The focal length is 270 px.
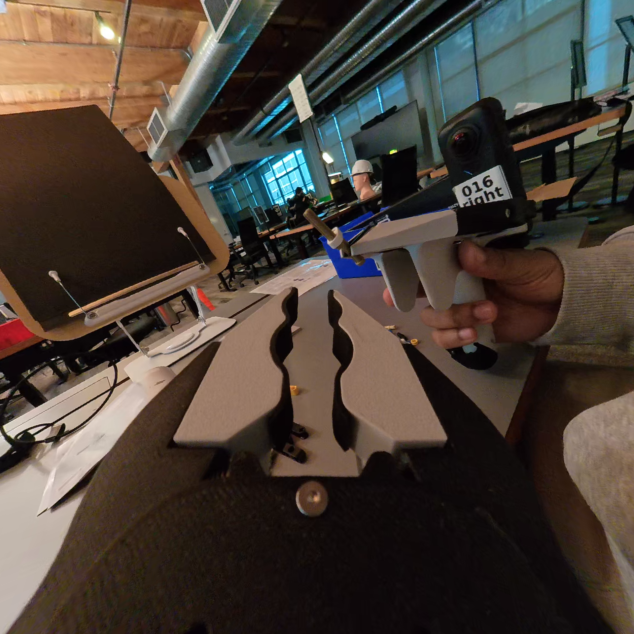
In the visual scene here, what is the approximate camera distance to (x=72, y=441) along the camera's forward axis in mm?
356

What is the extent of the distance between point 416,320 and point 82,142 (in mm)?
705

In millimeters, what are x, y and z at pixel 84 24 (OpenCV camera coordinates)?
(-2528, -3169, 2886)

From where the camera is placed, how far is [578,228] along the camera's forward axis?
0.416m

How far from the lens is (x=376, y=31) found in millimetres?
4038

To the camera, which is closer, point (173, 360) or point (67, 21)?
point (173, 360)

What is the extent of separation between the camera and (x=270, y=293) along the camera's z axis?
0.725m

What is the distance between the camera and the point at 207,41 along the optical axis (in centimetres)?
278.7

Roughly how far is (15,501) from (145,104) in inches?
233.79

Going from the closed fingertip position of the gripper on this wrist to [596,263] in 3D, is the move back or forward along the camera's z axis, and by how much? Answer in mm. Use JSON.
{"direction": "forward", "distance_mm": 20}

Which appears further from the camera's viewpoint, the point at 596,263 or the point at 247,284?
the point at 247,284

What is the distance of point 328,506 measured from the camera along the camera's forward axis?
51 mm

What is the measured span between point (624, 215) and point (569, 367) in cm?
272.0

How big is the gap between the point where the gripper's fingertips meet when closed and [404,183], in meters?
2.646

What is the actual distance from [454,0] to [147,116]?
17.016ft

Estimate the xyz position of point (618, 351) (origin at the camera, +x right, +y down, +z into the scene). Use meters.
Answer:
(0.229, 0.026, 0.202)

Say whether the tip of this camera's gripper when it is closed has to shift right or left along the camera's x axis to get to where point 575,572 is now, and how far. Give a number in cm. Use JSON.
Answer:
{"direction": "right", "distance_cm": 11.9}

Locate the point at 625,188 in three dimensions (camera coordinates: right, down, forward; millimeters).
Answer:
(2661, -1111, 2291)

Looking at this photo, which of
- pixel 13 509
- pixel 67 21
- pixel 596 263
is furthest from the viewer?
pixel 67 21

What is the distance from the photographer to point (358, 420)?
0.226ft

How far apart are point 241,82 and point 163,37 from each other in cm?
142.8

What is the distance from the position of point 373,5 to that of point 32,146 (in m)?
4.869

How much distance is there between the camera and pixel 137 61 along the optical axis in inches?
138.94

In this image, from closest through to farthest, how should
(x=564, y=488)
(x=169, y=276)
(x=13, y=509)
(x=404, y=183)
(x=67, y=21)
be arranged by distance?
1. (x=564, y=488)
2. (x=13, y=509)
3. (x=169, y=276)
4. (x=404, y=183)
5. (x=67, y=21)

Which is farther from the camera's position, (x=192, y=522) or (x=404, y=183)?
(x=404, y=183)

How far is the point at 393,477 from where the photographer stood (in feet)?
0.187

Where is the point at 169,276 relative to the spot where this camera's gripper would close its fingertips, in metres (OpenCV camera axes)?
(-0.274, -0.061, 0.342)
